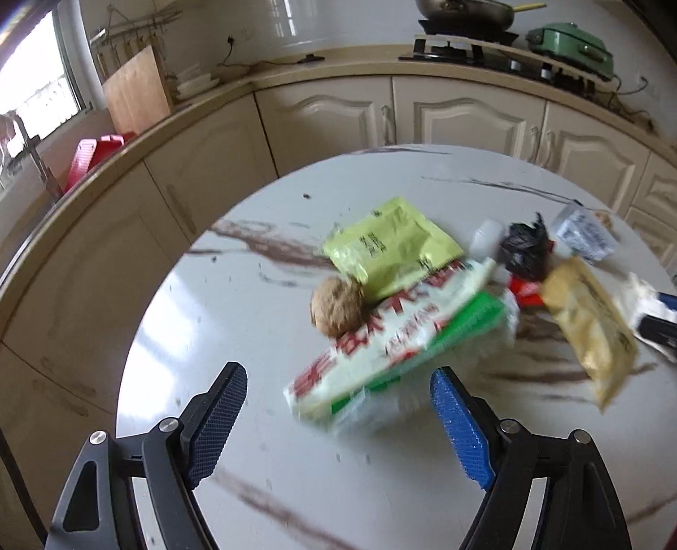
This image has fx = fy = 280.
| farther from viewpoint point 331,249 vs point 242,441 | Point 331,249 |
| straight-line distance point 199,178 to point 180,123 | 15 centimeters |
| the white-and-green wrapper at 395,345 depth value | 14 centimeters |
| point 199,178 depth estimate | 61 centimeters |
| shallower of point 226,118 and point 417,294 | Point 417,294 |
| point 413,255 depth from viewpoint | 20 centimeters |
